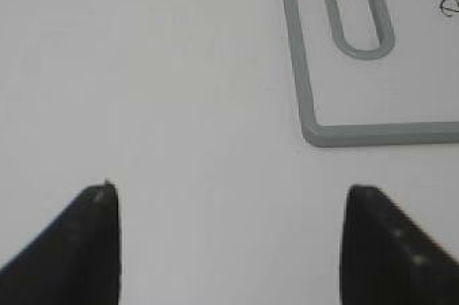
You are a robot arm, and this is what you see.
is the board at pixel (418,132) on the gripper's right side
yep
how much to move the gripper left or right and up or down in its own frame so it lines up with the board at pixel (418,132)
right 4.4 in / down 4.0 in
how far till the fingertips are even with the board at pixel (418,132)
9.8 in
